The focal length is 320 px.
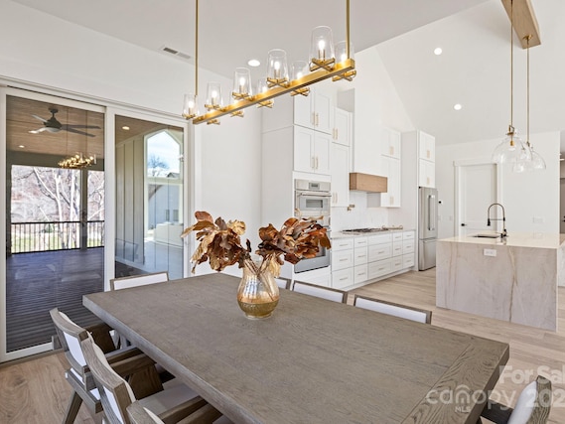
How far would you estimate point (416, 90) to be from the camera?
6743mm

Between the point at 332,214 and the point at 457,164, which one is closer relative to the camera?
the point at 332,214

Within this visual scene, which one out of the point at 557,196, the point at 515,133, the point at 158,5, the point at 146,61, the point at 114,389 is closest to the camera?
the point at 114,389

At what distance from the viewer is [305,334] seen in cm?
138

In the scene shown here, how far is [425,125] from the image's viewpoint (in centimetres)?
732

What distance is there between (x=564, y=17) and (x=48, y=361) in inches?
312

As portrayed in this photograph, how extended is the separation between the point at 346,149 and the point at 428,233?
283 centimetres

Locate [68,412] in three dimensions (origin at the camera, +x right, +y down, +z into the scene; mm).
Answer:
(-1151, 1077, 1703)

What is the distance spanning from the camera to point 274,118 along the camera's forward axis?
418 cm

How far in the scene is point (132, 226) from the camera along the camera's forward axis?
3362 millimetres

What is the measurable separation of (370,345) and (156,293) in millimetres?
1375

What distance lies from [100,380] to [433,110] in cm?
764

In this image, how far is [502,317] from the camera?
359 centimetres

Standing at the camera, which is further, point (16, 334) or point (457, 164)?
point (457, 164)

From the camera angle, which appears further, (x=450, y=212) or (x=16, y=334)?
(x=450, y=212)

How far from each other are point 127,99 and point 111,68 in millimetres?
315

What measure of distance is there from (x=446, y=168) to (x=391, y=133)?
7.53 ft

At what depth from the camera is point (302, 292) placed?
218 cm

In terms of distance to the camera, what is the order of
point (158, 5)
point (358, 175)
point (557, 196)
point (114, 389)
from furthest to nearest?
point (557, 196) → point (358, 175) → point (158, 5) → point (114, 389)

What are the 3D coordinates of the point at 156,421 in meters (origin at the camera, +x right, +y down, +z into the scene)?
(-0.32, 0.53, 0.81)

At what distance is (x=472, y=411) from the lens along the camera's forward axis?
0.86 metres

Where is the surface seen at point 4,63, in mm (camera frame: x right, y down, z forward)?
(-2159, -1157, 2466)

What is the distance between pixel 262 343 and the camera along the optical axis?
1.29 m
